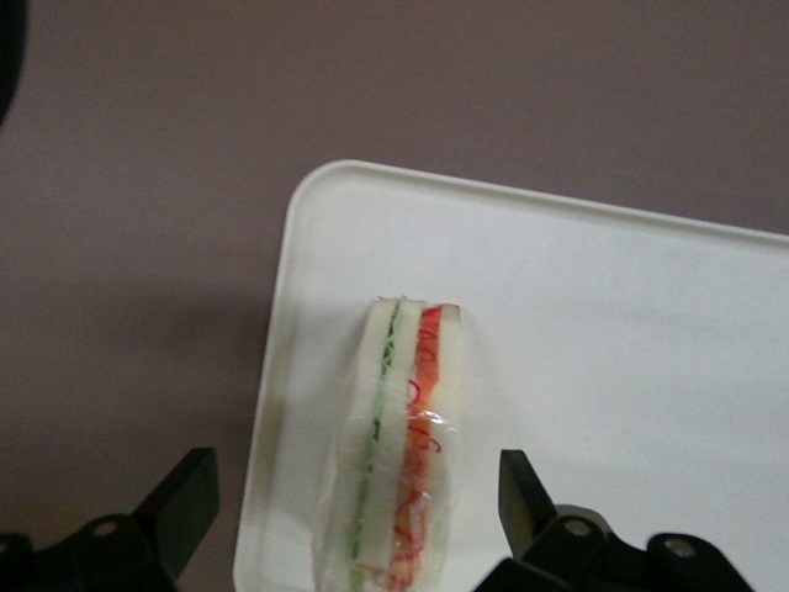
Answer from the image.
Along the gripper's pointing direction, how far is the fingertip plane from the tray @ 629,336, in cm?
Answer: 11.3 centimeters more.
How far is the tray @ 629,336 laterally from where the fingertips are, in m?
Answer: My estimate is 0.146 meters right.
